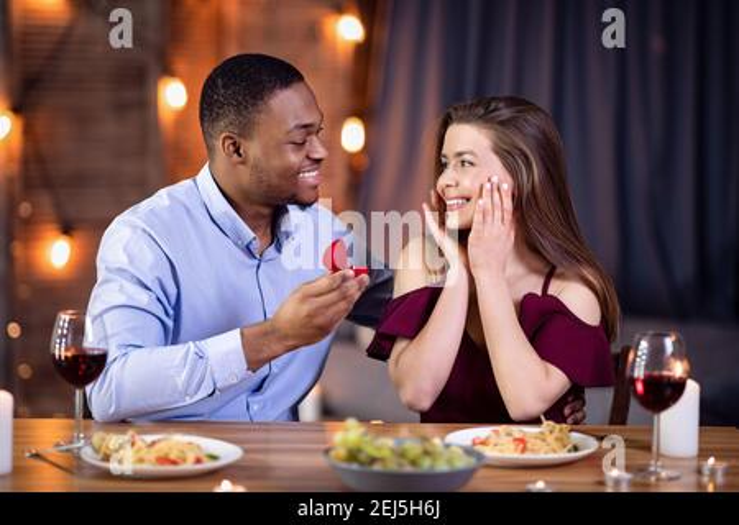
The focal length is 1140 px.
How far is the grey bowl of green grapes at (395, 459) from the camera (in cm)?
138.0
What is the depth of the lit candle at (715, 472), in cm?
155.9
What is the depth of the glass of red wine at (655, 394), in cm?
155.9
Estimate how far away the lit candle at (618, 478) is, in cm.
148.9
